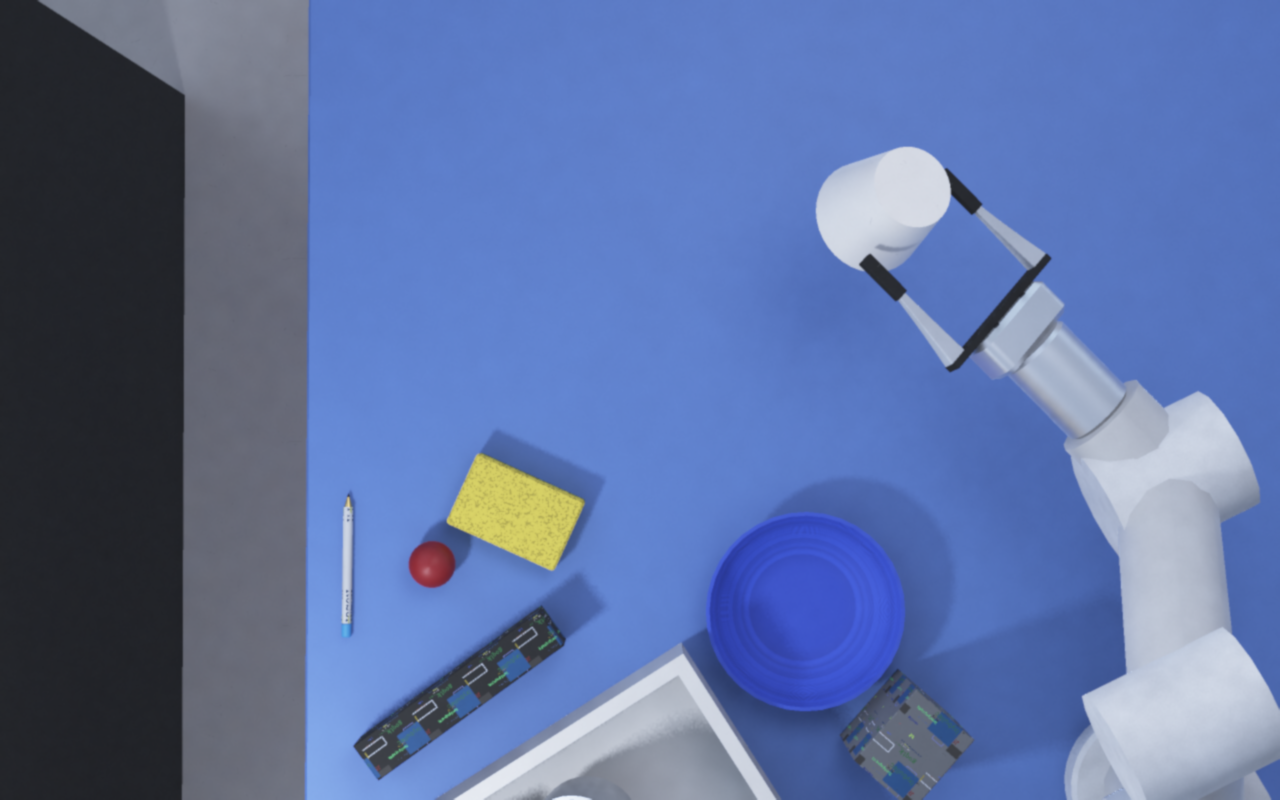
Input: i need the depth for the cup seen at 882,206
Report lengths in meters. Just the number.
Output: 1.49
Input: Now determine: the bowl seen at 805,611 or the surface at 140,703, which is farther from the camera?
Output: surface at 140,703
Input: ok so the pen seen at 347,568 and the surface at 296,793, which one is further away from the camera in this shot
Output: surface at 296,793
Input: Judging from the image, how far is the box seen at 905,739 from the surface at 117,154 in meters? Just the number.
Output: 1.19
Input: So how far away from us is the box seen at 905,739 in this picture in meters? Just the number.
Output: 1.64
